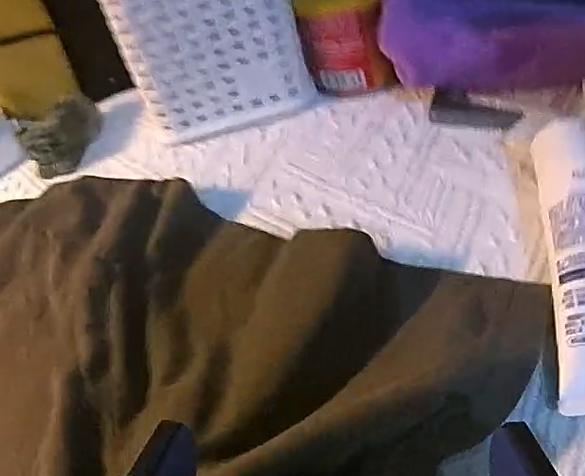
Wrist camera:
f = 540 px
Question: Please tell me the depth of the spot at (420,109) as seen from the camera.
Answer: About 11.2 in

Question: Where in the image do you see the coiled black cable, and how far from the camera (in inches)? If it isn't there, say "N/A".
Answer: N/A

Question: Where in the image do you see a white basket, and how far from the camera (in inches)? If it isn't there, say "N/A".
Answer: (208,44), 10.8 in

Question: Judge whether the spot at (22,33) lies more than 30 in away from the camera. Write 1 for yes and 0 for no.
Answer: 0

